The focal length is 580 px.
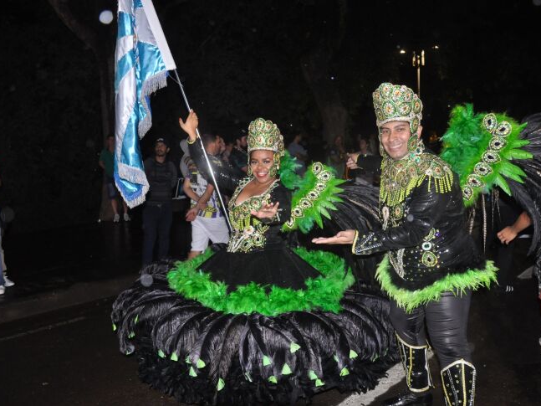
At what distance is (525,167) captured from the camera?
3.73 meters

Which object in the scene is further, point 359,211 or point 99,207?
point 99,207

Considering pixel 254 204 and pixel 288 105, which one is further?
pixel 288 105

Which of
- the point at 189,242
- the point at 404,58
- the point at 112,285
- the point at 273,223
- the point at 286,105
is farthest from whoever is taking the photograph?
the point at 404,58

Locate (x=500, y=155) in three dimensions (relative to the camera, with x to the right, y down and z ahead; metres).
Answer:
(1.48, -0.31, 3.73)

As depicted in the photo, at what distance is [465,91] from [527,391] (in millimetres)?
26685

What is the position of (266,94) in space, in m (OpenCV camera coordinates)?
(-0.13, -3.34, 17.81)

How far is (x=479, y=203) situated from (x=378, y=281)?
976 millimetres

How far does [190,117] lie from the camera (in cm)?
526

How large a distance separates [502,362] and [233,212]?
9.43 ft

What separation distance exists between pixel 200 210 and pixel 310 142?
67.0ft

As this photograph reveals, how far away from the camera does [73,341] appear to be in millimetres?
6155

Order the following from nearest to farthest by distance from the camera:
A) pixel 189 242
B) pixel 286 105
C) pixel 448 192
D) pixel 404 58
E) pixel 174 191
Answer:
pixel 448 192, pixel 189 242, pixel 174 191, pixel 286 105, pixel 404 58

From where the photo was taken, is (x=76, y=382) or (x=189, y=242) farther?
(x=189, y=242)

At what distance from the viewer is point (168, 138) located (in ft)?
54.3

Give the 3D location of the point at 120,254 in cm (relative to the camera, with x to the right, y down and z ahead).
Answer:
(-265, 90, 1026)

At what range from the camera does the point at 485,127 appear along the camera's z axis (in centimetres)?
383

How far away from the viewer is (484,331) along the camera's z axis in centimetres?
621

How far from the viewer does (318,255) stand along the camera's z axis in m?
5.12

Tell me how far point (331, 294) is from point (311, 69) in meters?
16.0

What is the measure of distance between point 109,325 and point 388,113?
4.48 meters

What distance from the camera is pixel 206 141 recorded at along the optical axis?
6792 mm

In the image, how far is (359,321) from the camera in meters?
3.97
